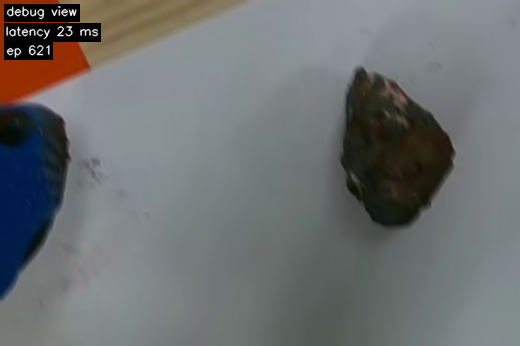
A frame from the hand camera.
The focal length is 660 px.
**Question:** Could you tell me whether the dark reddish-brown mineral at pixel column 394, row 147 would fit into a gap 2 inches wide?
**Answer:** yes

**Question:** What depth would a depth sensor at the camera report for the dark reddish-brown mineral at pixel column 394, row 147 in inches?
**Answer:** 4.2 inches

